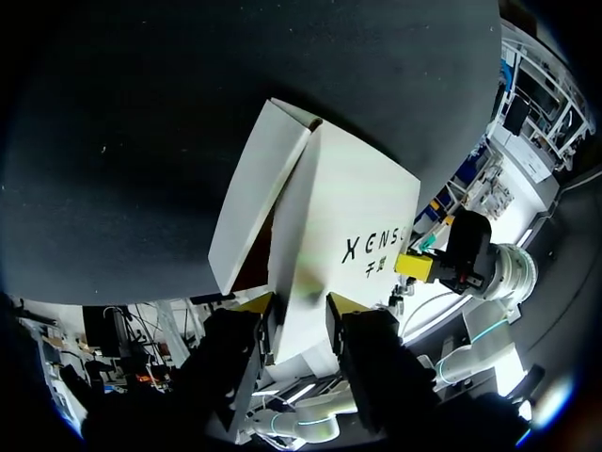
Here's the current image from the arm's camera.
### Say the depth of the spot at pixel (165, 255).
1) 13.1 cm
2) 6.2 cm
1) 13.1 cm

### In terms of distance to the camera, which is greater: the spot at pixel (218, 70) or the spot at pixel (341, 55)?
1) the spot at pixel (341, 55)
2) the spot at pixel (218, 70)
1) the spot at pixel (341, 55)

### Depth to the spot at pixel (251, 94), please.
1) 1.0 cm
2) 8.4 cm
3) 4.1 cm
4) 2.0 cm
2) 8.4 cm

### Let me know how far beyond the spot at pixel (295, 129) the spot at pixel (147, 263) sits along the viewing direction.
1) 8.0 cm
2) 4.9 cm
2) 4.9 cm

